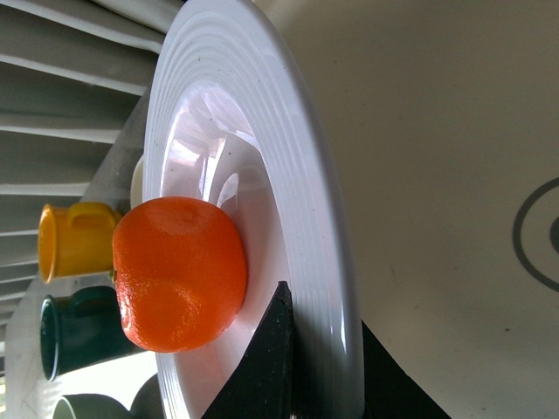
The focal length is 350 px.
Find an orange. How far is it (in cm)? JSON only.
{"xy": [179, 262], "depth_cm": 14.2}
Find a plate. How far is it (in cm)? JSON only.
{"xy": [236, 141], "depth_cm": 15.9}
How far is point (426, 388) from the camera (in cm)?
12.3
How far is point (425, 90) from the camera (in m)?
0.128
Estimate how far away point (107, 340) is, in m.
0.313
